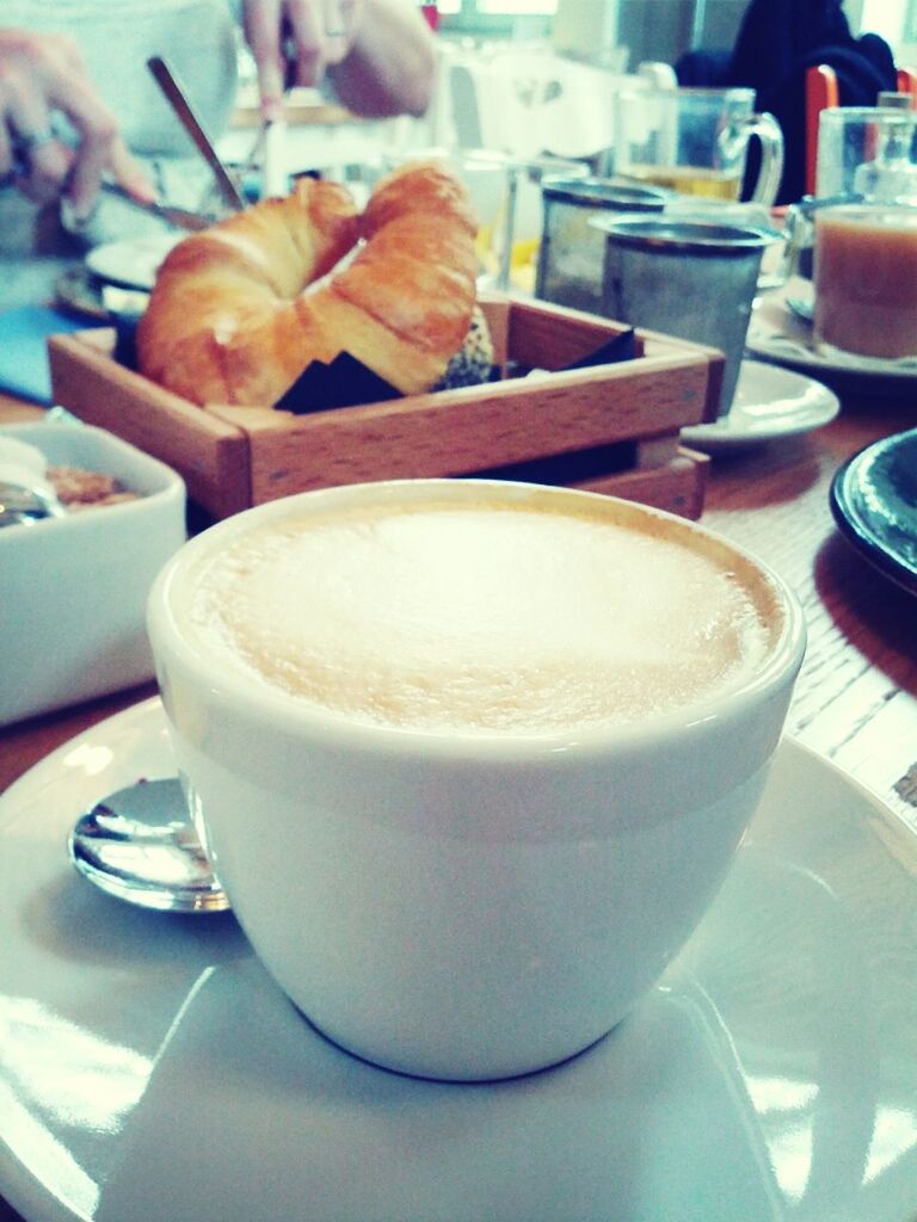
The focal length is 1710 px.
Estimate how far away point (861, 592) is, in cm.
57.4
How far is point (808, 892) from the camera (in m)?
0.427
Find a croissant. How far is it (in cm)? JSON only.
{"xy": [315, 291], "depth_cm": 58.6}
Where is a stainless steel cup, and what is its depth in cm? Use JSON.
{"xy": [684, 282], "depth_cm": 68.5}
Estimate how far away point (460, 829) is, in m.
0.369
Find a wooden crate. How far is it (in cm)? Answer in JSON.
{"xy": [436, 424], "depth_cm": 55.6}
